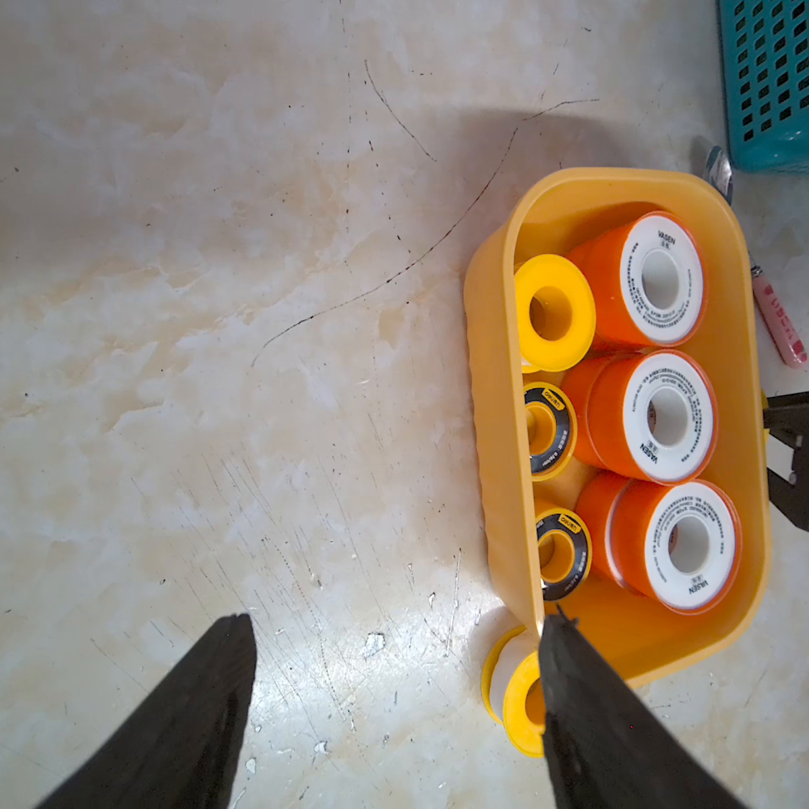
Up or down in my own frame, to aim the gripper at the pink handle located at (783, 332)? down
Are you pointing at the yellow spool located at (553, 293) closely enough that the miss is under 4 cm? No.
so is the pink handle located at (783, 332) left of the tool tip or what No.
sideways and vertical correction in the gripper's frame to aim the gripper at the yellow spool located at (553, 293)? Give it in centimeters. right: 9.0, up: 2.3
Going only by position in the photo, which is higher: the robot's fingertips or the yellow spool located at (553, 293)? The yellow spool located at (553, 293).
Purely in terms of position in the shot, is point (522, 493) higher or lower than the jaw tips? Higher.
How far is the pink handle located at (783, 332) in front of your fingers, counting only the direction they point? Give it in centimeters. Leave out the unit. 26.2
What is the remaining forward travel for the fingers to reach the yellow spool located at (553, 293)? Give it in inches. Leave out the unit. 6.9
